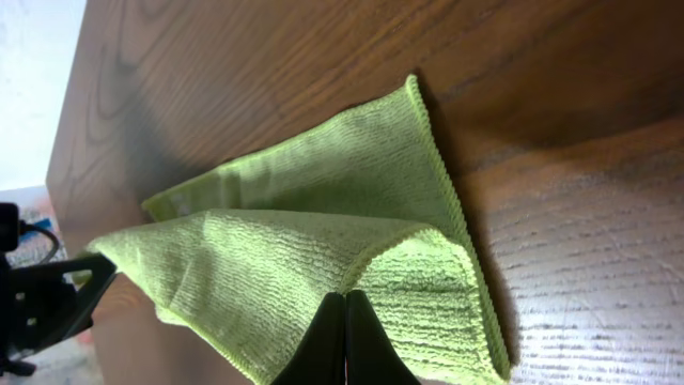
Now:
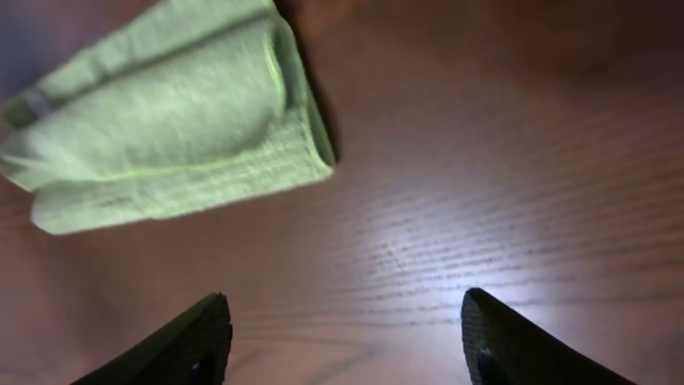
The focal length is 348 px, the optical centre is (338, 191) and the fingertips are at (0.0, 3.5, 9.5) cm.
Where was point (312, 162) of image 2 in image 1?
[482, 371]
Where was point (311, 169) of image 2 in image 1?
[478, 378]
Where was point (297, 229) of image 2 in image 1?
out of view
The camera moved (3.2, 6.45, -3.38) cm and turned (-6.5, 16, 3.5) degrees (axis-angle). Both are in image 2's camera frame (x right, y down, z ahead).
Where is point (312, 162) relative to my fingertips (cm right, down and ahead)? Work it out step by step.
Same point in image 1: (482, 371)
Lens distortion: small
With the camera's turn undone = (482, 371) rotated by (6.5, -16, -3.5) degrees = (382, 308)
Shift in y = 308 - 162 = 146 px
Pixels from centre = 308 - 191 = 117 px
Depth = (focal length * move down - pixels from centre * move ahead) / shift = (348 * 6.45 - 117 * (-3.38)) / 146 = (2244.6 - (-395.46)) / 146 = 2640.06 / 146 = 18.1 cm
Right of the camera = (x - centre x) * depth / focal length = (312 - 338) * 18.1 / 348 = -1.4 cm
Down from the camera = (y - centre y) * depth / focal length = (162 - 191) * 18.1 / 348 = -1.5 cm
Offset = (right, down, depth) - fingertips = (-1.4, -1.5, 18.1) - (0.0, 3.5, 9.5) = (-1.4, -5.0, 8.6) cm
Would the fingertips close on that exact spot? no
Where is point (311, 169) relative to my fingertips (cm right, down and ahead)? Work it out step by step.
Same point in image 1: (478, 378)
Lens distortion: small
With the camera's turn undone = (478, 378) rotated by (6.5, -16, -3.5) degrees = (379, 314)
Shift in y = 314 - 169 = 145 px
Pixels from centre = 314 - 191 = 123 px
Depth = (focal length * move down - pixels from centre * move ahead) / shift = (348 * 6.45 - 123 * (-3.38)) / 145 = (2244.6 - (-415.74)) / 145 = 2660.34 / 145 = 18.3 cm
Right of the camera = (x - centre x) * depth / focal length = (311 - 338) * 18.3 / 348 = -1.4 cm
Down from the camera = (y - centre y) * depth / focal length = (169 - 191) * 18.3 / 348 = -1.2 cm
Offset = (right, down, depth) - fingertips = (-1.4, -1.2, 18.3) - (0.0, 3.5, 9.5) = (-1.4, -4.7, 8.8) cm
Would the fingertips close on that exact spot? no
